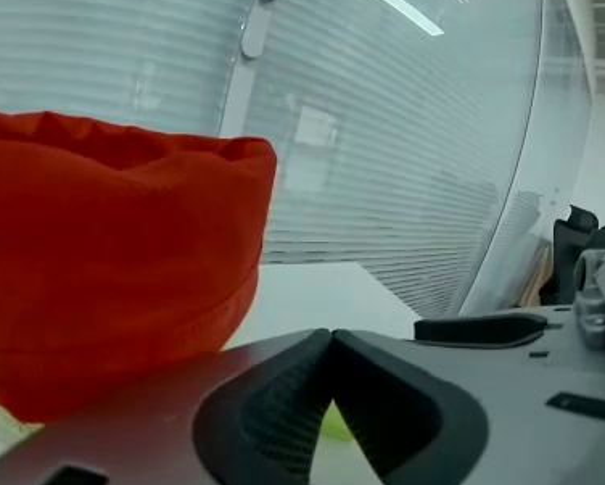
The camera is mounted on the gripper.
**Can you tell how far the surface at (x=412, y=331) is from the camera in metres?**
Maybe 0.322 m.

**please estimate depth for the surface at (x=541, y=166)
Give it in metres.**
The surface at (x=541, y=166) sits about 0.904 m away.

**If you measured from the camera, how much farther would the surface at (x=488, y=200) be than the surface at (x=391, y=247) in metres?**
Looks like 0.141 m.

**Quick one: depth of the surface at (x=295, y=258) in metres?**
It's 0.488 m away.

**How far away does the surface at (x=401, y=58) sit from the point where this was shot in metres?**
Depth: 0.377 m.

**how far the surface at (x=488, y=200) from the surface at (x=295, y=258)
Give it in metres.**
Best guess: 0.769 m.

